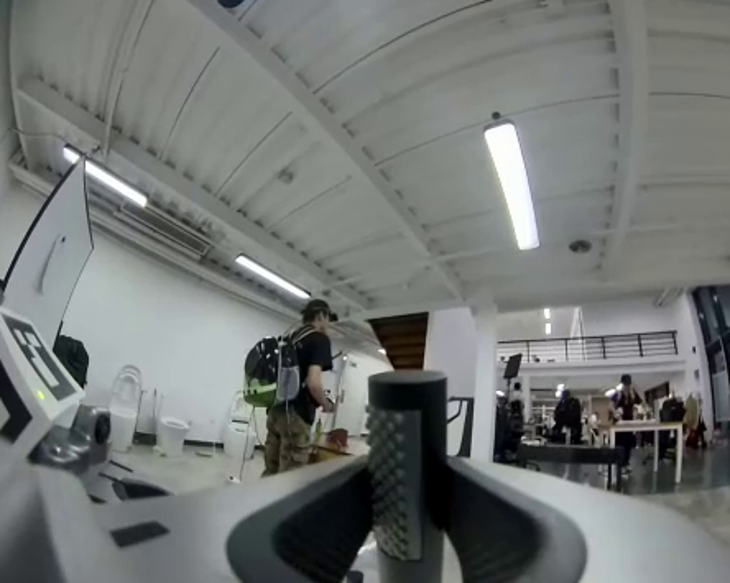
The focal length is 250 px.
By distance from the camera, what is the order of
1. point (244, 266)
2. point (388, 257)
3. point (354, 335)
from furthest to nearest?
point (354, 335), point (244, 266), point (388, 257)

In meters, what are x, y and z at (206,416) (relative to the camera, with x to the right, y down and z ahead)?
(-2.599, 1.843, 3.402)

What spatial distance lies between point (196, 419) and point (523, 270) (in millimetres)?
5169

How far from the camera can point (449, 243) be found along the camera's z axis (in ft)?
8.784

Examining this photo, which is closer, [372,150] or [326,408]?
[326,408]

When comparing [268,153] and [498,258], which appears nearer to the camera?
[268,153]

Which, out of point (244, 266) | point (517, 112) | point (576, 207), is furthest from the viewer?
point (244, 266)

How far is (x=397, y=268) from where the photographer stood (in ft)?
9.788

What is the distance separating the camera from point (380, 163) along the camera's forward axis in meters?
2.003

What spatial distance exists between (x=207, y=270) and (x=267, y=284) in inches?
44.08

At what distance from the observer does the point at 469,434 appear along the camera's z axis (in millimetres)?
2659

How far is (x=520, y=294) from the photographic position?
2793mm

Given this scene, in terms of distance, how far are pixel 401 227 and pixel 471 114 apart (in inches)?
45.27

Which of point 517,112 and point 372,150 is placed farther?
point 372,150

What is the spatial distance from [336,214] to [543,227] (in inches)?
83.59

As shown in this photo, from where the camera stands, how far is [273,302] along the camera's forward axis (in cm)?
452.7

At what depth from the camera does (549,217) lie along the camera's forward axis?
193.3 centimetres

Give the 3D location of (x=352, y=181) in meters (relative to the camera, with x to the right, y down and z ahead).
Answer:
(-0.130, -0.996, 2.232)

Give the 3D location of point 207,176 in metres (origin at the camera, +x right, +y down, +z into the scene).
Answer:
(-1.652, -1.224, 2.414)

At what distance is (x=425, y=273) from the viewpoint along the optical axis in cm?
330.9

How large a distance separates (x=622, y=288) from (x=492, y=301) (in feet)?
5.488

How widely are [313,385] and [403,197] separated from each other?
5.887 ft

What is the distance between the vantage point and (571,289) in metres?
2.439
